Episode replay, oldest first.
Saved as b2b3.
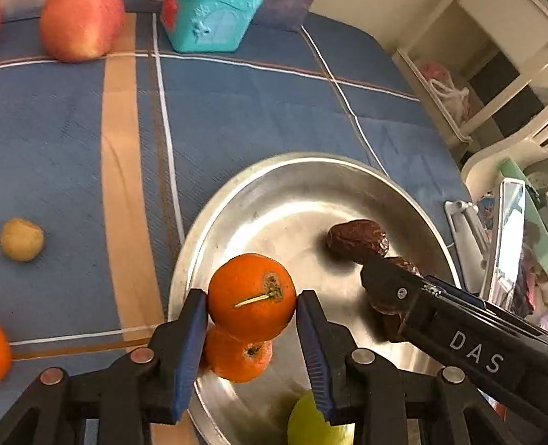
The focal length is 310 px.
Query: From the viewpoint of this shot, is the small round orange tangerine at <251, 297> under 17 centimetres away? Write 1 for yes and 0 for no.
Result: 1
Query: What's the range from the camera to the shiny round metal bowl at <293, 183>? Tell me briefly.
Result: I'd say 21.2 centimetres.
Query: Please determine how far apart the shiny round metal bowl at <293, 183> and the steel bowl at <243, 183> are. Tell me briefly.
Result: Close to 4.7 centimetres.
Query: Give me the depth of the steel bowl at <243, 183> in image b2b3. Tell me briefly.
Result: It's about 17.8 centimetres away.
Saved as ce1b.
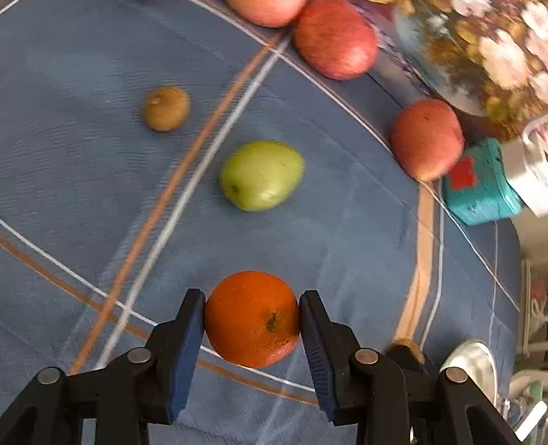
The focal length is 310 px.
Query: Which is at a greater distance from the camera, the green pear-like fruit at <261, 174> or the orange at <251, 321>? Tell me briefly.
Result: The green pear-like fruit, by depth.
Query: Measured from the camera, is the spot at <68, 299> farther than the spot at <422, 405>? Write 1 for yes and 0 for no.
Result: 1
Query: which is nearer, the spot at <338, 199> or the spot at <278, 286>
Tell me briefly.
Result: The spot at <278, 286> is the nearer one.
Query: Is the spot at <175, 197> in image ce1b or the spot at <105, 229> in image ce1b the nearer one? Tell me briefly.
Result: Should be the spot at <105, 229> in image ce1b.
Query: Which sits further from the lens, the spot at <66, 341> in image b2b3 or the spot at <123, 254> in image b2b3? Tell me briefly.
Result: The spot at <123, 254> in image b2b3 sits farther back.
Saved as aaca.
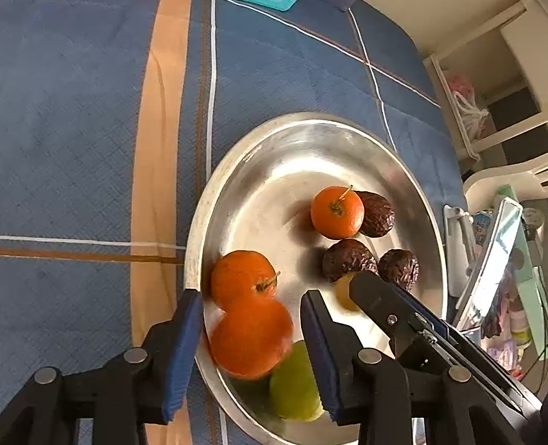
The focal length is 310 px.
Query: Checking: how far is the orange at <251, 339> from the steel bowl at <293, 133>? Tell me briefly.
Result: Best guess: 12.9 centimetres.
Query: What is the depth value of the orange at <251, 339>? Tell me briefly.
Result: 11.9 centimetres.
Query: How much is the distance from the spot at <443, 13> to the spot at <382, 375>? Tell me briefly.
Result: I'd say 59.0 centimetres.
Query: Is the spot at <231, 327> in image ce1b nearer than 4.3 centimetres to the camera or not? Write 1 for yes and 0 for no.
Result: 0
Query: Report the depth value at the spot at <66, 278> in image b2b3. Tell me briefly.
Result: The depth is 14.1 centimetres.
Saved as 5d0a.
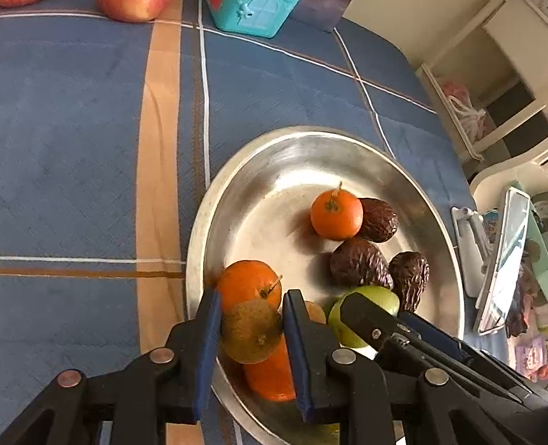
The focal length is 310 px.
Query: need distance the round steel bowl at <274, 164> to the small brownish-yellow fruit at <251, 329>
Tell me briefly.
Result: 12.3 centimetres
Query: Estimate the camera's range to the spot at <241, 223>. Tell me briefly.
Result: 19.0 centimetres or so.
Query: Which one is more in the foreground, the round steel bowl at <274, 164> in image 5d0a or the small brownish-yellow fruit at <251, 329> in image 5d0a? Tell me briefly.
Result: The small brownish-yellow fruit is in front.
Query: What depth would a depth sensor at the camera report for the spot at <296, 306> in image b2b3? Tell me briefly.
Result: Depth: 12.1 centimetres.
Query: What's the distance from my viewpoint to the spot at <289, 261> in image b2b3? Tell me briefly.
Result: That's 20.8 centimetres.
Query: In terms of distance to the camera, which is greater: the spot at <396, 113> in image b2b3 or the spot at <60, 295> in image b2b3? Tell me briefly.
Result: The spot at <396, 113> in image b2b3, by depth.
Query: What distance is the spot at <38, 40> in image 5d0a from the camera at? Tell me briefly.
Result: Roughly 16.1 centimetres.
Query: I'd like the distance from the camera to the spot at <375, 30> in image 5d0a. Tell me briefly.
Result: 45.0 centimetres, roughly.
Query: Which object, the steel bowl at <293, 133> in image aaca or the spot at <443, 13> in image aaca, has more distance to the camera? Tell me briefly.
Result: The spot at <443, 13> in image aaca lies farther out.
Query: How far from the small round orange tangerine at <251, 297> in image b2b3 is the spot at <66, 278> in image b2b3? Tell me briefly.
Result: 11.1 centimetres or so.
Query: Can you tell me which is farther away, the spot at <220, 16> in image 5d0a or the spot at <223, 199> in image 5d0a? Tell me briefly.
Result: The spot at <220, 16> in image 5d0a.
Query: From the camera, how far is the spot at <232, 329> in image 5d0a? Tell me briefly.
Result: The depth is 10.6 centimetres.
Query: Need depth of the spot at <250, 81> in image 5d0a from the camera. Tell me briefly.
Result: The spot at <250, 81> in image 5d0a sits about 24.1 centimetres away.
